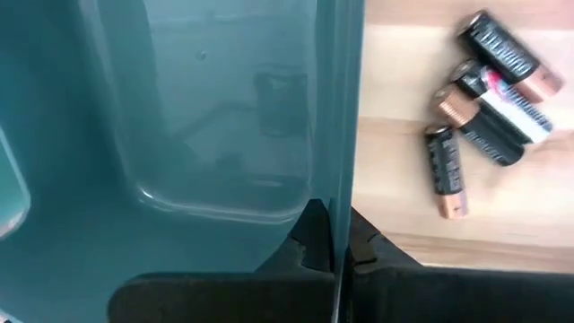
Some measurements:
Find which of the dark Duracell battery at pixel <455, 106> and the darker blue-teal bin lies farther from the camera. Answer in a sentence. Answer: Of the dark Duracell battery at pixel <455, 106> and the darker blue-teal bin, the more remote from the camera is the darker blue-teal bin.
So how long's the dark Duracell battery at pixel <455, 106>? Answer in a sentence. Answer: At full length, the dark Duracell battery at pixel <455, 106> measures close to 0.050m.
